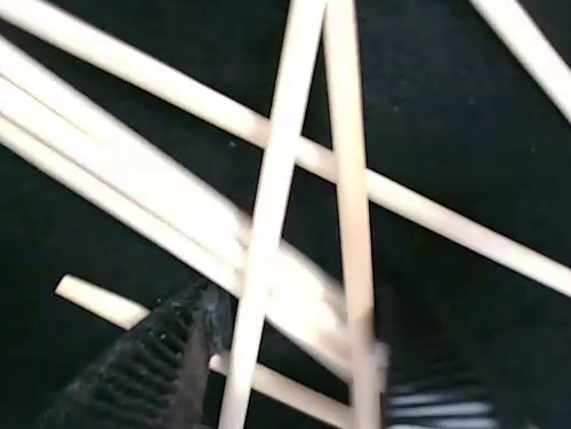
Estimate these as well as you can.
What's the length of the vector from the spot at pixel (115, 320) to the spot at pixel (175, 10)? Use cm. No need to be exact. Use a full sentence.
Between the spot at pixel (115, 320) and the spot at pixel (175, 10), the distance is 7cm.
What's the length of the vector from the spot at pixel (238, 72) to the spot at pixel (37, 184)? Use cm. No need to be exact. Use a full sentence.
Between the spot at pixel (238, 72) and the spot at pixel (37, 184), the distance is 5cm.
What's the length of the vector from the spot at pixel (154, 119) to the spot at pixel (51, 92)? Use cm. No need to be exact. Use a full sentence.
Between the spot at pixel (154, 119) and the spot at pixel (51, 92), the distance is 2cm.
How far back from the lens is the spot at pixel (175, 10)? Use cm. No need to be exact. Use a full sentence.
The spot at pixel (175, 10) has a depth from the camera of 10cm.
Is the spot at pixel (115, 320) more than 20cm from where the picture was taken?
No.
